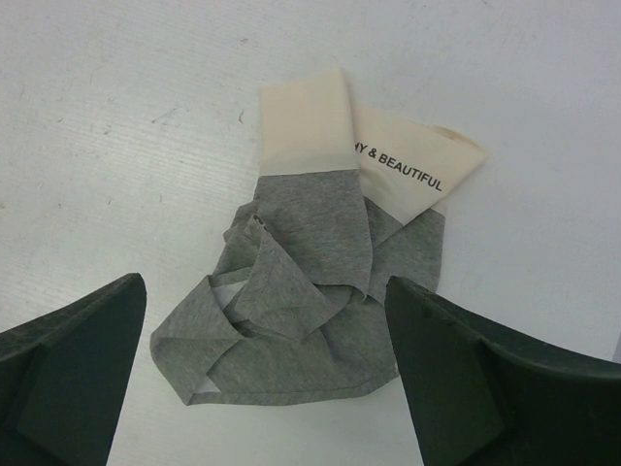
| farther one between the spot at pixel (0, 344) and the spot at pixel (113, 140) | spot at pixel (113, 140) |
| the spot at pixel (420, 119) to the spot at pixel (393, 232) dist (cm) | 9.2 |
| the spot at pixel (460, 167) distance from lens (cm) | 31.4 |
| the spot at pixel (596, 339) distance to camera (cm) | 34.0 |
